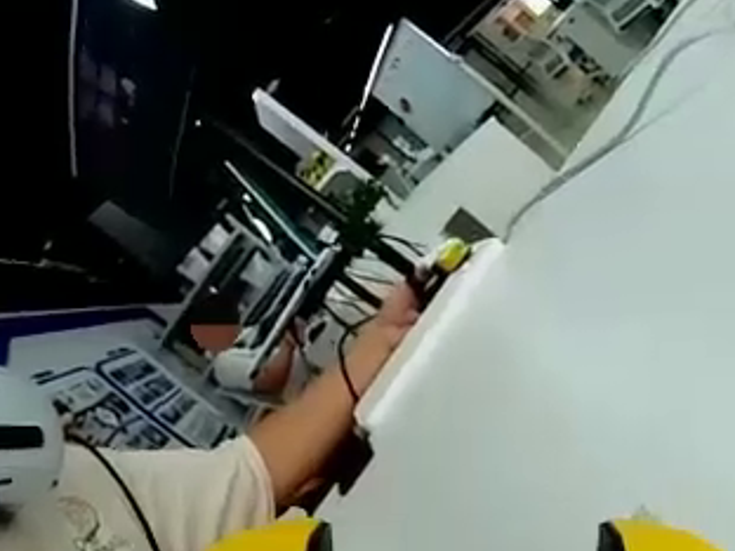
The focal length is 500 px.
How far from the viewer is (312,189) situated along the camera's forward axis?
1.02 metres

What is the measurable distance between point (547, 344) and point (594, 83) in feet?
15.58

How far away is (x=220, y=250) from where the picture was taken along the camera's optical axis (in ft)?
15.73

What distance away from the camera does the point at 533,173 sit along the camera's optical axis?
1.91 m

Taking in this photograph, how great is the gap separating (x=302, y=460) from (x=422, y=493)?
257 mm

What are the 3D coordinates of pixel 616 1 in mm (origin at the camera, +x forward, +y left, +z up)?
(2973, -1759, 2134)

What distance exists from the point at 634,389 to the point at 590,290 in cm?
9.6

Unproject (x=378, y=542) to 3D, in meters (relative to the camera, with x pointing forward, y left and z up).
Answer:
(0.273, -0.001, -0.163)

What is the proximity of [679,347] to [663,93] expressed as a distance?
31.0 centimetres

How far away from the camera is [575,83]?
4297 millimetres

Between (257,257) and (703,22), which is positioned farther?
(257,257)

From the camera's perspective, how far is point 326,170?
3.43 metres

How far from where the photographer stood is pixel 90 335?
3.59m

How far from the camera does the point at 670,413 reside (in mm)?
140

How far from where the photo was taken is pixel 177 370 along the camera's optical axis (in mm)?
4616

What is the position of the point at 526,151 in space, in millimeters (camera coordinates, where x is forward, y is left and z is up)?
(1899, -634, 514)

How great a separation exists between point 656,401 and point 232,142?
1004mm

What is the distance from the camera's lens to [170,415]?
137.28 inches

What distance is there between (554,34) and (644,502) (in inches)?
182.86

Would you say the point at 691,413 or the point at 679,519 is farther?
the point at 691,413

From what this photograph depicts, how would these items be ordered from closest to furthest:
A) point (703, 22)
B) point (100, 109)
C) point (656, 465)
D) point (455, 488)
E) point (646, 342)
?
point (656, 465) < point (646, 342) < point (455, 488) < point (703, 22) < point (100, 109)

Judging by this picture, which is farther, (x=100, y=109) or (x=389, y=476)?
(x=100, y=109)

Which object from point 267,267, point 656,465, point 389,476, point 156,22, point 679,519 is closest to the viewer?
point 679,519
